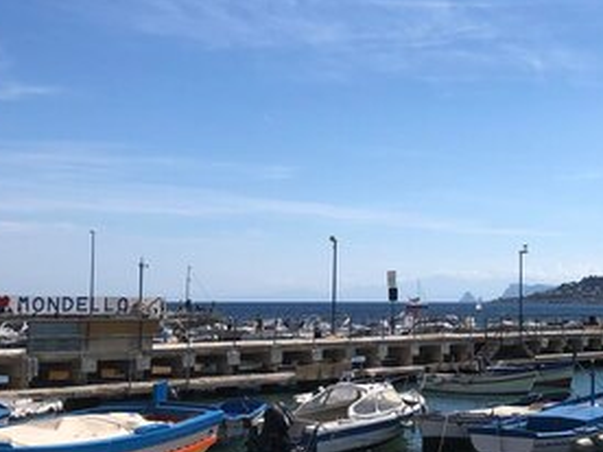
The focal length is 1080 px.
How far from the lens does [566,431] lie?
84.0 ft

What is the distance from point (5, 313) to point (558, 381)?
27423 millimetres

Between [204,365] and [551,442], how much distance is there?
2642cm

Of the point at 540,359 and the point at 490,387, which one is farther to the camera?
the point at 540,359

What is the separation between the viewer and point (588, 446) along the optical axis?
2585 cm

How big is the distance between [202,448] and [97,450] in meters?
2.86

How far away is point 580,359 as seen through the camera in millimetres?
62709

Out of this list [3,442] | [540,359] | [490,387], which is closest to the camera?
[3,442]

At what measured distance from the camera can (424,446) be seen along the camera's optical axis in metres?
28.6

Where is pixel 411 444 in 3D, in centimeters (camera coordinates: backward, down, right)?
(-3061, 614, 313)

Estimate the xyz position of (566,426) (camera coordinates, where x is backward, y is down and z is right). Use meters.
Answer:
(-25.87, 4.89, 6.42)

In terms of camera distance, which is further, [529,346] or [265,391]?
[529,346]

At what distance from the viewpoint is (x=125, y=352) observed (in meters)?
43.5

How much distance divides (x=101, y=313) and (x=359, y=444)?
2118 centimetres

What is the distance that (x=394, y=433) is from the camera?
30072 mm

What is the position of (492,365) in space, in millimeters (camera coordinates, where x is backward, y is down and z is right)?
(-54127, 7080, 9645)

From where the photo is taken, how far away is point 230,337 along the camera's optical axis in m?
59.5

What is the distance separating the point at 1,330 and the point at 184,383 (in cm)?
3653

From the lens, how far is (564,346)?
226 ft

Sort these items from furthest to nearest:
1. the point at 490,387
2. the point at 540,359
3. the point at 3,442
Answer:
the point at 540,359
the point at 490,387
the point at 3,442

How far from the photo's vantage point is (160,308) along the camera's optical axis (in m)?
48.4

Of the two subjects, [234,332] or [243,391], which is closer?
[243,391]

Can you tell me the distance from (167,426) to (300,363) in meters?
40.0
